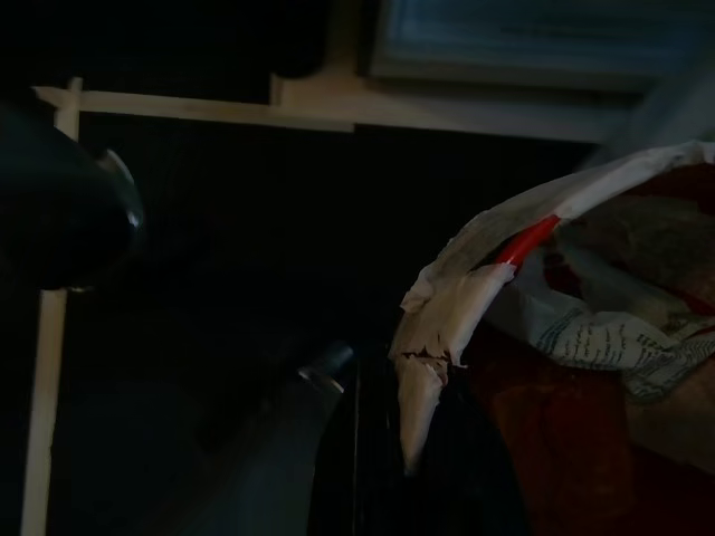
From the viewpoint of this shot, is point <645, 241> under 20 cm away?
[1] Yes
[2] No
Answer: 1
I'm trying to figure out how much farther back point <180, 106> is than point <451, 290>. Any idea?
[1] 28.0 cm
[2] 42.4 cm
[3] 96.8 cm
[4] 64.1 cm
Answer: 4
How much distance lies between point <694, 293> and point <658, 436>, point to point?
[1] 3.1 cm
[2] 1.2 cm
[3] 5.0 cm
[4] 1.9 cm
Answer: 3
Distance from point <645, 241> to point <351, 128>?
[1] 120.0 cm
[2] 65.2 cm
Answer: 2
